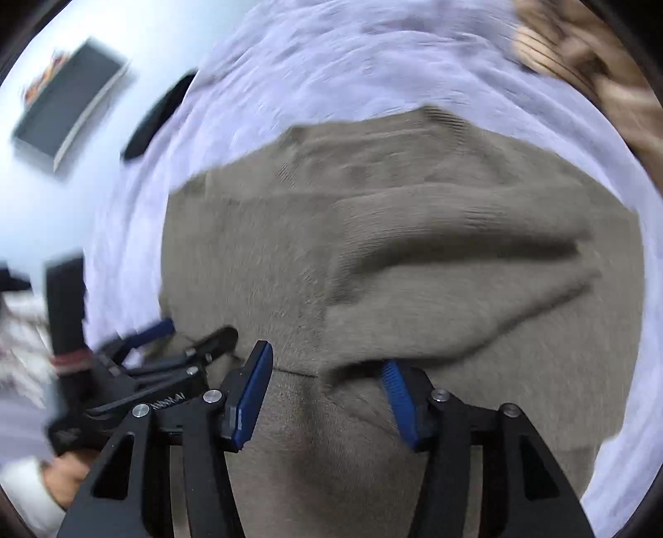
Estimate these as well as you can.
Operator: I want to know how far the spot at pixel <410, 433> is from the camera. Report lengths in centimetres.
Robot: around 7.1 centimetres
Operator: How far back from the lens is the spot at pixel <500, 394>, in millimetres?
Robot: around 107 millimetres
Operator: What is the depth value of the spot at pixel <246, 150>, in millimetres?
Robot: around 261 millimetres
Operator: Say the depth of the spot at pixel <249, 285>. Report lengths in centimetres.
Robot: around 19.5 centimetres
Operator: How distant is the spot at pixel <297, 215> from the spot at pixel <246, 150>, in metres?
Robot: around 0.143 metres
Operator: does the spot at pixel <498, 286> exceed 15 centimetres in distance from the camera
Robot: no
